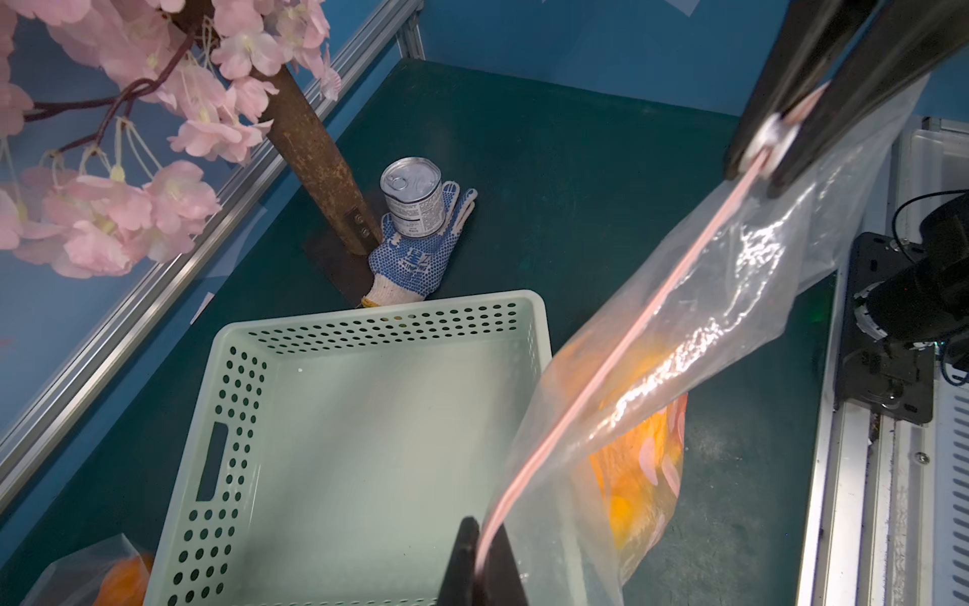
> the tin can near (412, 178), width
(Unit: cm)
6.8 cm
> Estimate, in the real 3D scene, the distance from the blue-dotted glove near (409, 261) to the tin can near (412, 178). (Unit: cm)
9.4 cm
